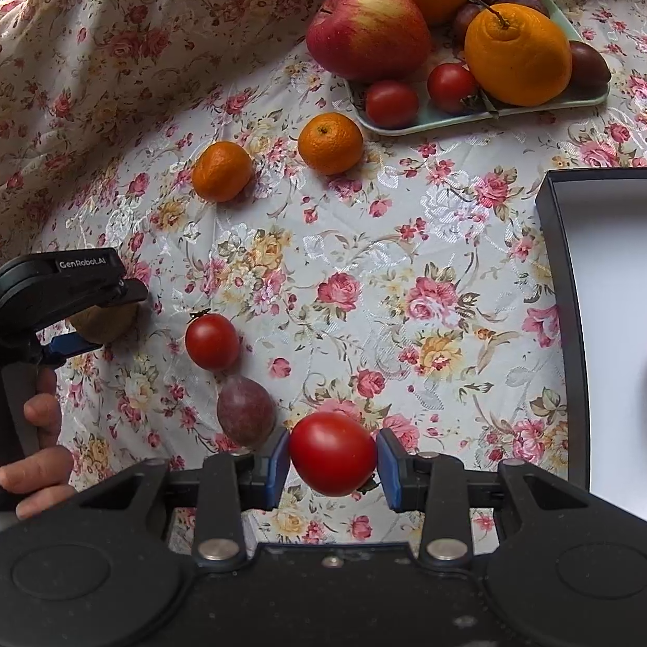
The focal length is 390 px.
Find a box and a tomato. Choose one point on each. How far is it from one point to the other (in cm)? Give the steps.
Box: at (552, 250), depth ≈ 18.1 cm
Tomato: at (333, 454), depth ≈ 12.0 cm
Offset across the image ≈ 14.4 cm
Depth offset = 18.1 − 12.0 = 6.1 cm
Straight-line distance = √(offset across the image² + depth offset²) = √(14.4² + 6.1²) = 15.6 cm
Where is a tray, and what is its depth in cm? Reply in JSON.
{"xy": [430, 121], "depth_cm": 21.5}
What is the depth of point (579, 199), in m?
0.177
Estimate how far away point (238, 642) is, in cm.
3.7
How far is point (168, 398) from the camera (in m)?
0.260
